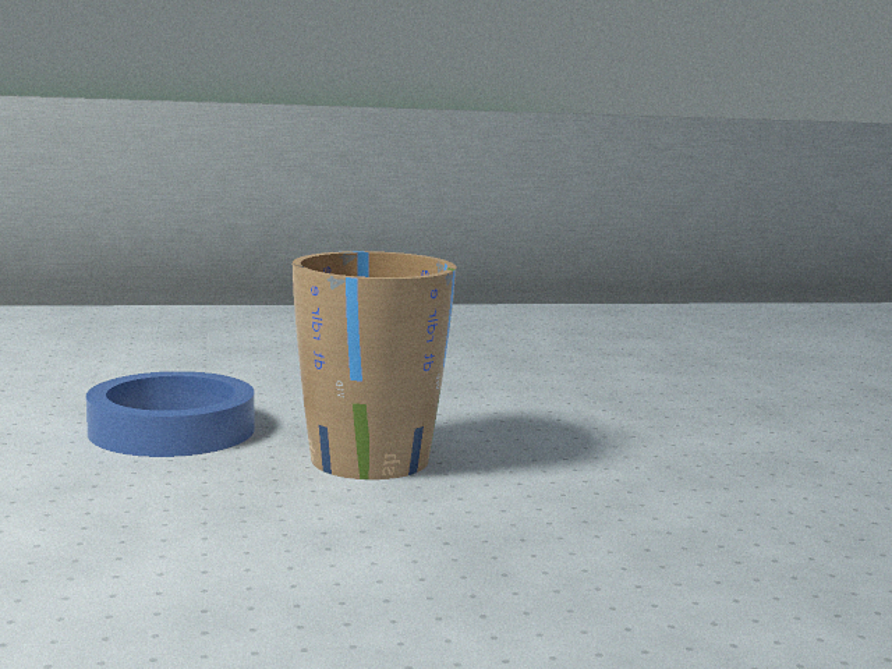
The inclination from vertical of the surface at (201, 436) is 0°.
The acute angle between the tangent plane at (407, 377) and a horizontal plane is 84°.
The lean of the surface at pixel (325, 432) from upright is 7°.
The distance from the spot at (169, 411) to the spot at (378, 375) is 5.2 inches.
